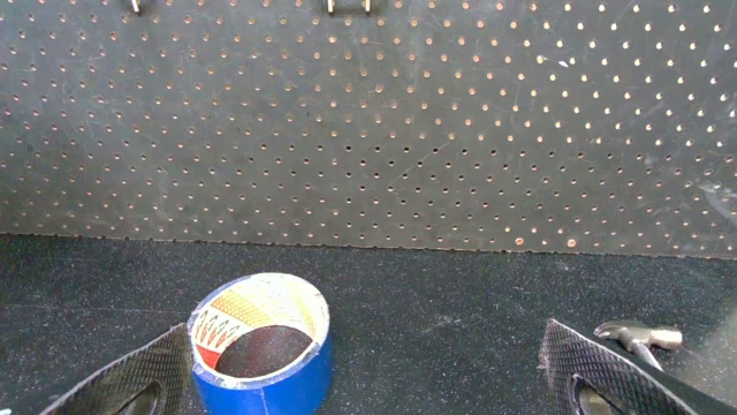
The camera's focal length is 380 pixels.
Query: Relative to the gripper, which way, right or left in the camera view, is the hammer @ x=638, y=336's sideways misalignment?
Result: Right.
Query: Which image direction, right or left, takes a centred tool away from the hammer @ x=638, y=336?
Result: Left.
